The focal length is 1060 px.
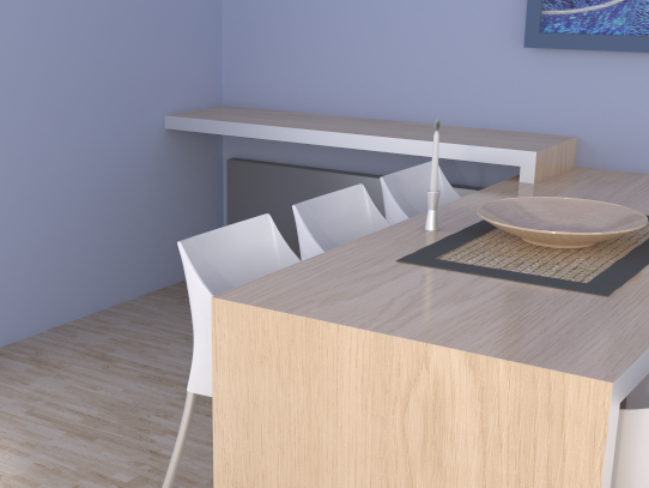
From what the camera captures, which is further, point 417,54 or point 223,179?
point 223,179

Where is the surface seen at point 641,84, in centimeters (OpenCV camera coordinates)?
(124, -62, 433)

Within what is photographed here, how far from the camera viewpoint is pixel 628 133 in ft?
14.4

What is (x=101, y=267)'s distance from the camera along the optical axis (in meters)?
4.79

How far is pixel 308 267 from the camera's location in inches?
115

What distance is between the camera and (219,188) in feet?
18.0

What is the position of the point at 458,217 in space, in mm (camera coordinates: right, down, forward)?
(439, -85, 3562)

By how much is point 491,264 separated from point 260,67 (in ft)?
8.40

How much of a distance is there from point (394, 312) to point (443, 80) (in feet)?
7.86

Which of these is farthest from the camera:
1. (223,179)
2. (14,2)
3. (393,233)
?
(223,179)

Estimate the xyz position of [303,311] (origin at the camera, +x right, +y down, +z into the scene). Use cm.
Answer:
(-5, 16, 255)

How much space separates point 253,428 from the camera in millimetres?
2662

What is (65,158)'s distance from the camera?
4503mm

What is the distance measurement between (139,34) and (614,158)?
2.13 metres

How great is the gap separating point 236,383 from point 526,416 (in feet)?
2.50

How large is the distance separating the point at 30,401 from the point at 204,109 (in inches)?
77.7

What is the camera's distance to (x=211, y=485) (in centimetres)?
319

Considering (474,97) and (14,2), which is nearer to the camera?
(14,2)

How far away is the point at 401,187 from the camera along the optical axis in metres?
4.08

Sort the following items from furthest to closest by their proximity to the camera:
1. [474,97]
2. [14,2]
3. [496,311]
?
[474,97] → [14,2] → [496,311]

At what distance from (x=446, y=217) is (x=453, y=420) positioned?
51.3 inches

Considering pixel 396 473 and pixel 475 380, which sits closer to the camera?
pixel 475 380

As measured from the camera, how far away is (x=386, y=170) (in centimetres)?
500
